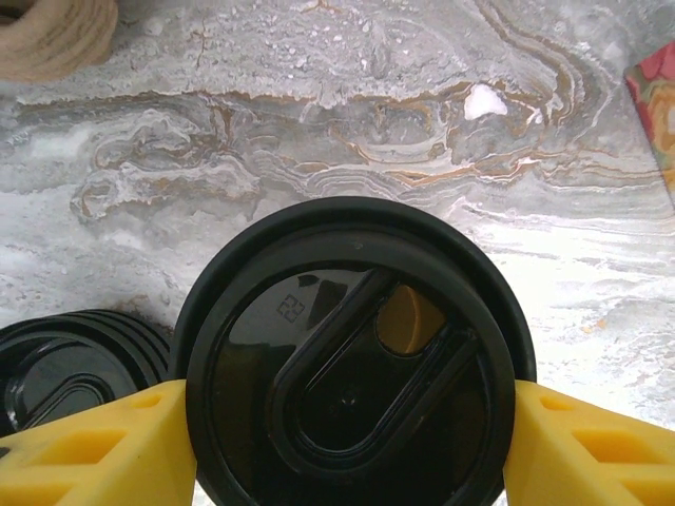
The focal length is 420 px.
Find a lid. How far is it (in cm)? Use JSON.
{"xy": [348, 364], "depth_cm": 9.4}
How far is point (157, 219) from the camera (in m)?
0.222
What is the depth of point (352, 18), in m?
0.214
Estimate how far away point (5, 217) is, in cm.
22.7
